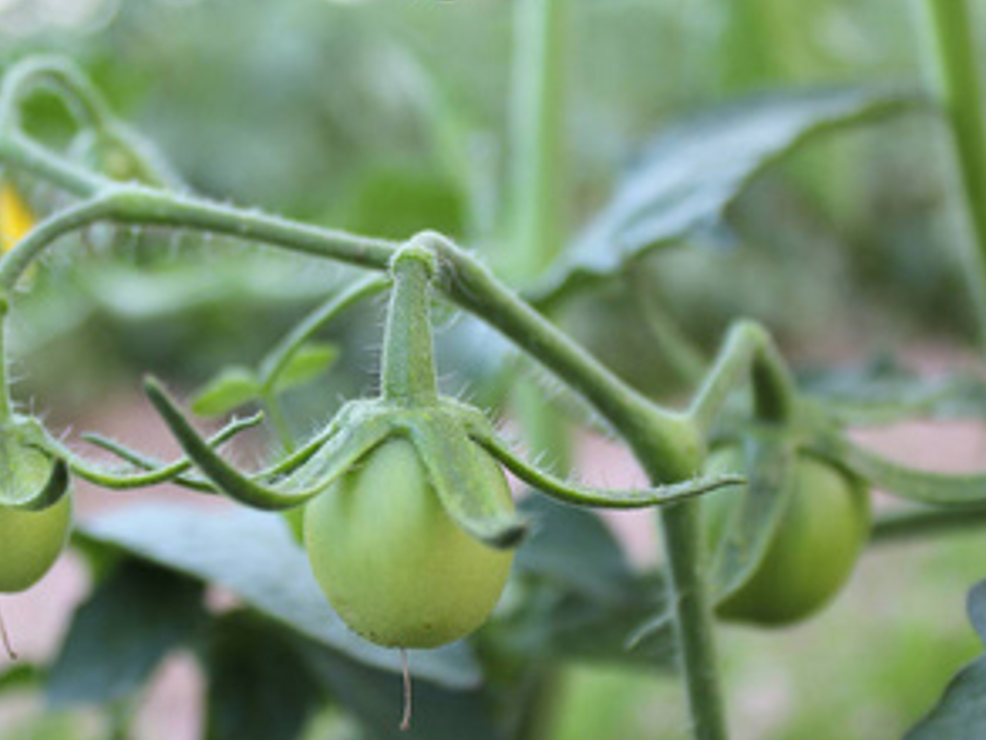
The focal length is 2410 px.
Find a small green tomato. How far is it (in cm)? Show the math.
Position in the image: (402, 553)
Edge pixels: (338, 482), (466, 634)
Apparent size = √((466 − 338)² + (634 − 482)²) = 199 px
Actual size ≈ 1.6 cm
Depth = focal length × actual size / apparent size = 2410 × 1.6 / 199 = 19.4 cm
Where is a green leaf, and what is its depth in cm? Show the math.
Position in the image: (257, 576)
Edge pixels: (89, 519), (479, 681)
Apparent size = √((479 − 89)² + (681 − 519)²) = 422 px
Actual size ≈ 4.6 cm
Depth = focal length × actual size / apparent size = 2410 × 4.6 / 422 = 26.3 cm
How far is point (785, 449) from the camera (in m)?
0.245
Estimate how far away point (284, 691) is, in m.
0.303
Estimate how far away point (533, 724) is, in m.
0.338
